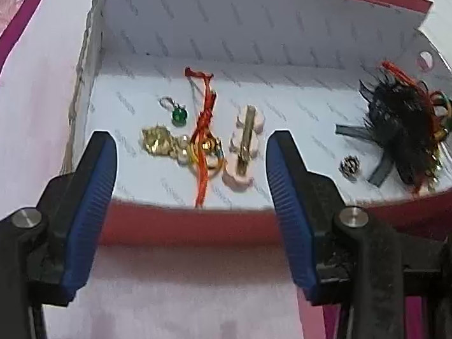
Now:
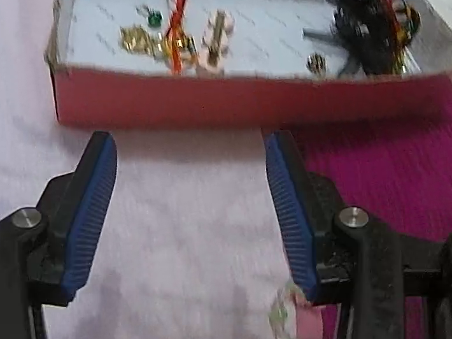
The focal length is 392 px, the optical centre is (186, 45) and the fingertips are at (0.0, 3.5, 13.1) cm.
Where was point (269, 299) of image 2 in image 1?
out of view
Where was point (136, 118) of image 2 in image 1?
[158, 240]
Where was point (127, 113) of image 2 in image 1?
[148, 236]
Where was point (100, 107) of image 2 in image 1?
[120, 231]
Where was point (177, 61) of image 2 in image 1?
[203, 169]
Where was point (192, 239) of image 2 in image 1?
out of view
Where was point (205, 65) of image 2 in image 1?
[233, 174]
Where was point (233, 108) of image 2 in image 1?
[263, 232]
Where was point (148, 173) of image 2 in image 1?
[169, 296]
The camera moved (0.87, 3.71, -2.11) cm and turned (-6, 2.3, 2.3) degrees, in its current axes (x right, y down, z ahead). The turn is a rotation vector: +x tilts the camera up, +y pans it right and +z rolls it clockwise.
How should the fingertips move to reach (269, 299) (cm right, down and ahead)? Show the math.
Same point in image 1: out of view, so can't triangulate
Estimated depth: about 14.6 cm
Right of the camera: about 3.7 cm
Down from the camera: about 11.4 cm
Offset = (right, down, depth) - fingertips = (3.7, 11.4, 14.6) - (0.0, 3.5, 13.1) = (3.7, 7.9, 1.5) cm
Between the fingers? no
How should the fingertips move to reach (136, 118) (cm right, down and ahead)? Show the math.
Same point in image 1: (158, 240)
Lens distortion: too large to triangulate
Estimated depth: about 19.8 cm
Right of the camera = (x - centre x) * depth / focal length = (136 - 186) * 19.8 / 392 = -2.5 cm
Down from the camera = (y - centre y) * depth / focal length = (118 - 45) * 19.8 / 392 = 3.7 cm
Offset = (right, down, depth) - fingertips = (-2.5, 3.7, 19.8) - (0.0, 3.5, 13.1) = (-2.5, 0.2, 6.7) cm
Between the fingers? no
